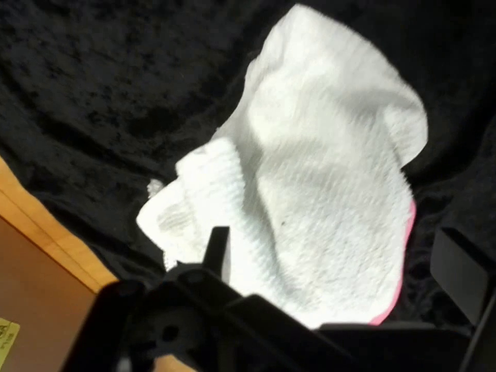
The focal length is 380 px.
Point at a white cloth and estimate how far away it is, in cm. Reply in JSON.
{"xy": [293, 179], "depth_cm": 24.8}
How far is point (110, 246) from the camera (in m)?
0.41
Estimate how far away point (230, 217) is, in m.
0.24
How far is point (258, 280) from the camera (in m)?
0.24
